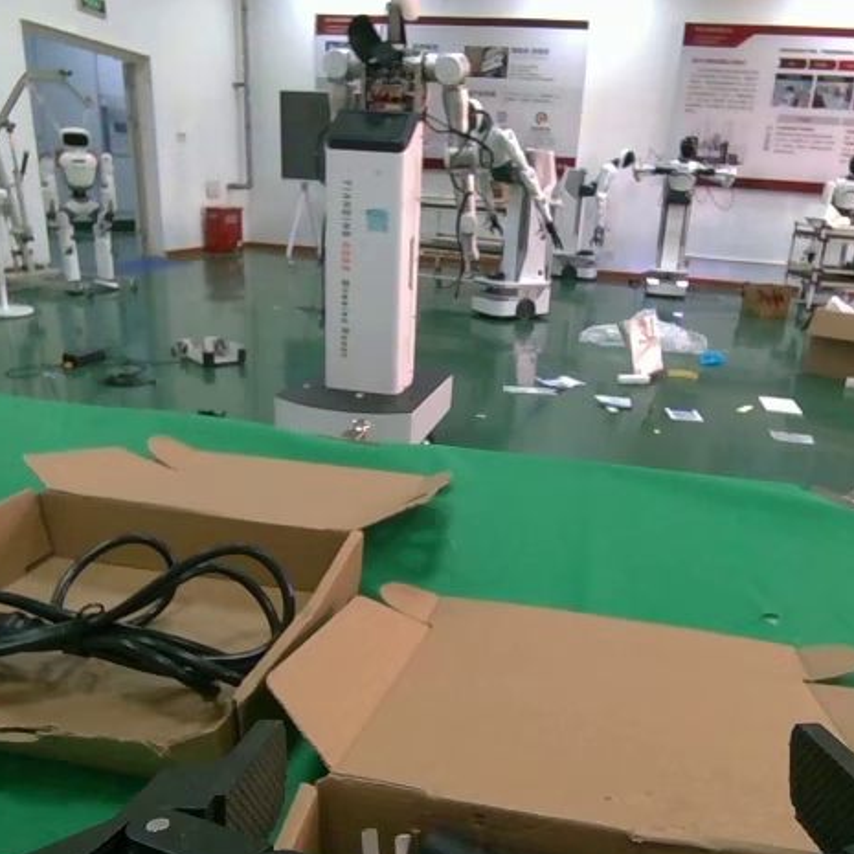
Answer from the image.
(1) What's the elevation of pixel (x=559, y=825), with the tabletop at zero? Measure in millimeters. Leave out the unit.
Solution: 47
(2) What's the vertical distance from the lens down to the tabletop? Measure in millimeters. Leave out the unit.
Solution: 279
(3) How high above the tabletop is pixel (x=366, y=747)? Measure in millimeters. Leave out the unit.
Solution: 46
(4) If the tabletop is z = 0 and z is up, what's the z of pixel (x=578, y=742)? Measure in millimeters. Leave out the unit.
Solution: 33
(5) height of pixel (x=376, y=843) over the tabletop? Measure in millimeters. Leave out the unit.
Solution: 38
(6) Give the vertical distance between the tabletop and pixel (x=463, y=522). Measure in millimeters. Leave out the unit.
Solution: 0
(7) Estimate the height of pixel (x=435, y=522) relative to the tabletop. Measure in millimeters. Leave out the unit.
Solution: 0
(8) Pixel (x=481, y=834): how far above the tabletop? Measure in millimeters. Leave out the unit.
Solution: 40
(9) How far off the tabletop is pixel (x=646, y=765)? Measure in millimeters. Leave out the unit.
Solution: 33
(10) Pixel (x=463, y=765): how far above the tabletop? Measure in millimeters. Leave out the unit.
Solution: 44
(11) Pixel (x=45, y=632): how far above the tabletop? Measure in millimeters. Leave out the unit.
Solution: 38
